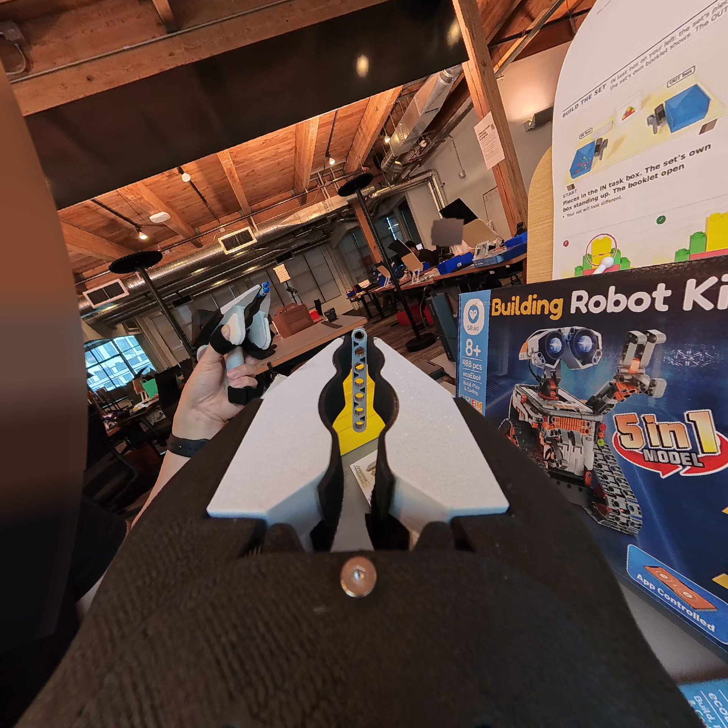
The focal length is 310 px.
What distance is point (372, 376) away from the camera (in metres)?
0.119

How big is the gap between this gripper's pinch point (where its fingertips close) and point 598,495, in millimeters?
232

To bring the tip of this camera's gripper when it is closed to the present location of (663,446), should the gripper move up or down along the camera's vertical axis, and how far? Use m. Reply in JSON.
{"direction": "down", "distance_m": 0.066}

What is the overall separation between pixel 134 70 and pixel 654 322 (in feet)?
11.520

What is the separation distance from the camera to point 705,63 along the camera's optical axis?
0.698ft

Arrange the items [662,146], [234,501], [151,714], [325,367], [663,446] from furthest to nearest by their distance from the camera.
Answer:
[662,146]
[663,446]
[325,367]
[234,501]
[151,714]

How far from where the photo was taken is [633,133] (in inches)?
10.17

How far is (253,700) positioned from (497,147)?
3.929 meters

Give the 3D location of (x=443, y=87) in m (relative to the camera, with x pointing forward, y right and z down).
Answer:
(3.739, 0.977, -3.381)

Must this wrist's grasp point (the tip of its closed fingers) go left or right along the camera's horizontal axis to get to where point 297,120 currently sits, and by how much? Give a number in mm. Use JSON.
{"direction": "left", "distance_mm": 557}

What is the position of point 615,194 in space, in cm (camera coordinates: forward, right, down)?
(27.9, 22.9, -15.5)

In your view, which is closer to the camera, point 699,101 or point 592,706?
point 592,706

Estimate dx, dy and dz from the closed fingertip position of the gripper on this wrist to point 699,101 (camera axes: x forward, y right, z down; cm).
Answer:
(6.6, 24.2, -17.5)

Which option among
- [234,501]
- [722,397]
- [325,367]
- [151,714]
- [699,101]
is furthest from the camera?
[699,101]

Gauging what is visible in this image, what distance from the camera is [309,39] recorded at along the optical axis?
247.1cm

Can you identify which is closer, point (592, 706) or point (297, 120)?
point (592, 706)

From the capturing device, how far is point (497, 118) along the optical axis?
2923mm

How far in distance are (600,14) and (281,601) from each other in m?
0.503

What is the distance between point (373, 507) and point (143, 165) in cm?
323.6

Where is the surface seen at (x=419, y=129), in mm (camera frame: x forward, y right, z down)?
(4584, 828, -3520)

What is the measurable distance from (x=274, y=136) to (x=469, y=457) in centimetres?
582.6

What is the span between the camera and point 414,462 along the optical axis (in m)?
0.074

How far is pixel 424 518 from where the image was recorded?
67 mm

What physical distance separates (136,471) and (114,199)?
161.58 inches

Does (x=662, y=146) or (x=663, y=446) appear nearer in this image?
(x=663, y=446)

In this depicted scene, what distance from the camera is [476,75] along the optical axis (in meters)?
2.862

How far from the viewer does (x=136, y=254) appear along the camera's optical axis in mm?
2479
